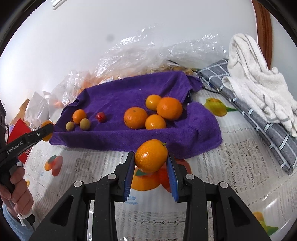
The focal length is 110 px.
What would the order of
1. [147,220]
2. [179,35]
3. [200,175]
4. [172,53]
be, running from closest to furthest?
[147,220] < [200,175] < [172,53] < [179,35]

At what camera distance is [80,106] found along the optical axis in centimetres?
30.6

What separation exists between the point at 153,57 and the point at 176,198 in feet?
1.11

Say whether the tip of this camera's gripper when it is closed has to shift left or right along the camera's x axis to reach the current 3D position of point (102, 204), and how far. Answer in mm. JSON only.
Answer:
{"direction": "left", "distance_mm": 29}

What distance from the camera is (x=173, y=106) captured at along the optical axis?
0.17m

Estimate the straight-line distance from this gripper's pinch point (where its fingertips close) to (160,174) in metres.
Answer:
0.03

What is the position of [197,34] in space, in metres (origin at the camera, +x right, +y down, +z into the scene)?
(0.161, -0.314, 0.277)

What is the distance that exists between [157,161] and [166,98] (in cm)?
10.6

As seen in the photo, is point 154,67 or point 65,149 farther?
point 154,67

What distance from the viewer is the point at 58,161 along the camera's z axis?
0.616ft

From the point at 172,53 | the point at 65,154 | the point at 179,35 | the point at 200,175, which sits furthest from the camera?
the point at 179,35

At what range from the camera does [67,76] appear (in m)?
0.34

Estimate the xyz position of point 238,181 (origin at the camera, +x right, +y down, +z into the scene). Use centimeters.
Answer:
(11.5, 7.1, 10.2)

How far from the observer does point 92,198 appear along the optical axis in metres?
0.06

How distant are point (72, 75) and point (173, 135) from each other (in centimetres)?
44.4

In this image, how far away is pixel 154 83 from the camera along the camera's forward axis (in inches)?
11.25

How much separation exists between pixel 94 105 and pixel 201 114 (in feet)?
0.94

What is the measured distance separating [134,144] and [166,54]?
0.24m

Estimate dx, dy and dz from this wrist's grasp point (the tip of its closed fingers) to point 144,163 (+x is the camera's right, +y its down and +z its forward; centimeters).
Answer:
(-0.6, -0.1, -2.6)

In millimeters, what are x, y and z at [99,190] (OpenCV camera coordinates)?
(-33, 42, 61)

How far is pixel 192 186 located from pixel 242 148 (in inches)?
5.12

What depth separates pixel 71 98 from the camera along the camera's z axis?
1.104 feet

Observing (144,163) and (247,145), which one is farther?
(247,145)

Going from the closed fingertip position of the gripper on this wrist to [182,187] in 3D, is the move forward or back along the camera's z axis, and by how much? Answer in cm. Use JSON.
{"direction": "back", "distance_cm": 6.0}

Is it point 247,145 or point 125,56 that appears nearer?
point 247,145

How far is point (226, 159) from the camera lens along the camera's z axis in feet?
0.42

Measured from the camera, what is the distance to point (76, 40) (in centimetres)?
29.8
